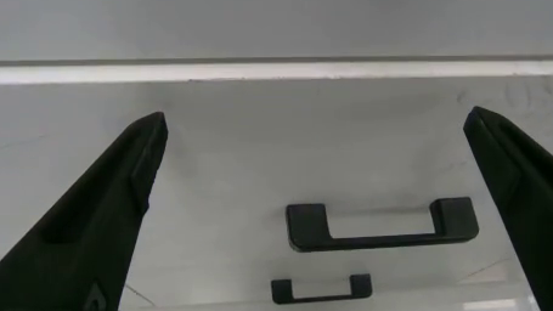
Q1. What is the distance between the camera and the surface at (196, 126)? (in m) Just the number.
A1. 0.146

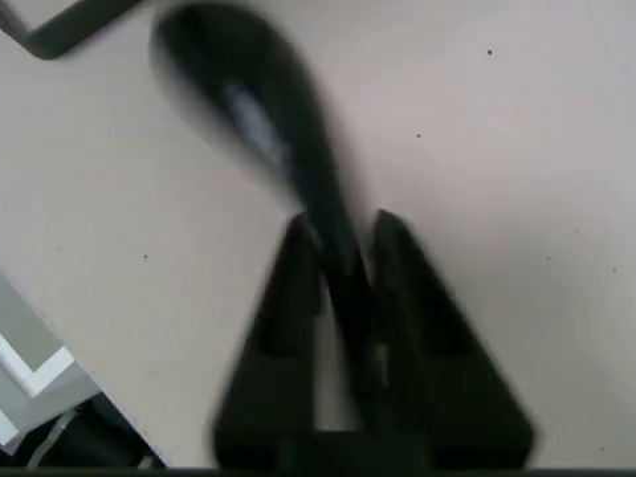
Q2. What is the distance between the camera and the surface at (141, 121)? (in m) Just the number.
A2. 0.123

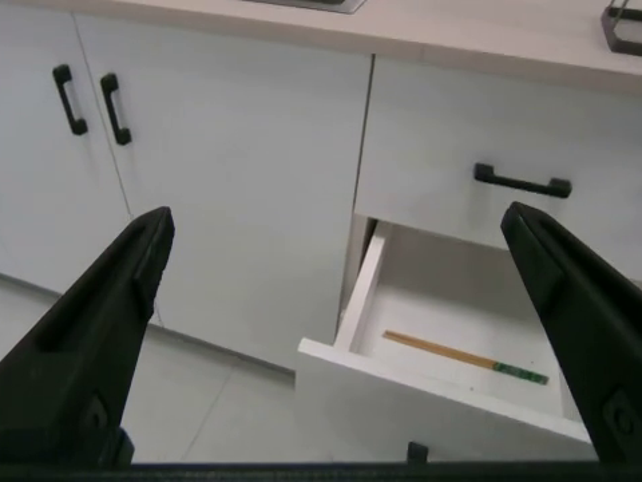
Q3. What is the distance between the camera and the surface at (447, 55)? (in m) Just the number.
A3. 0.440

